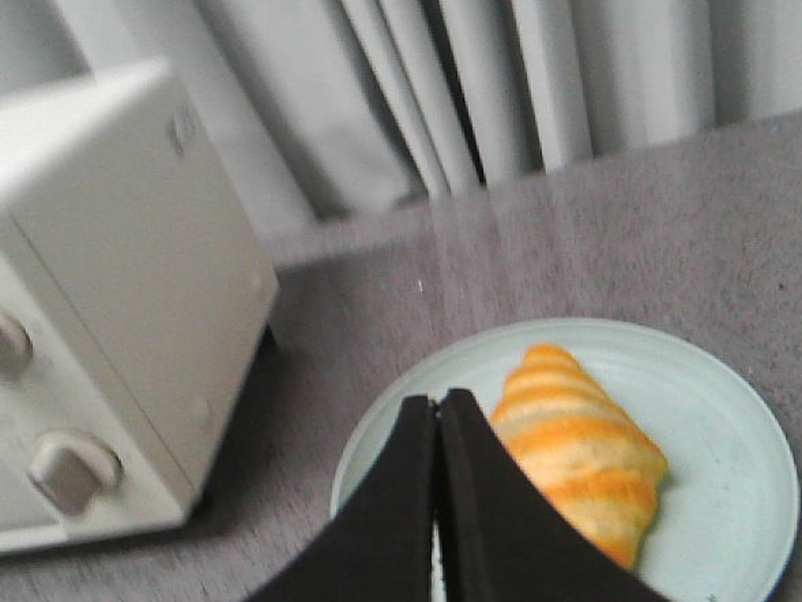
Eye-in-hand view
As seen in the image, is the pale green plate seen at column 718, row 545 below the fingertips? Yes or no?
yes

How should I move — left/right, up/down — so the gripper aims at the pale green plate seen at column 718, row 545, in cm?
right: 11.7 centimeters / down: 13.9 centimeters

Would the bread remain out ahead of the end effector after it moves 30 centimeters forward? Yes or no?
no

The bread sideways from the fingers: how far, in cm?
right: 5.9 centimeters

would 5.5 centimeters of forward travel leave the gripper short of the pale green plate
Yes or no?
yes

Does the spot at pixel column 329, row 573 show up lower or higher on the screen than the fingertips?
lower

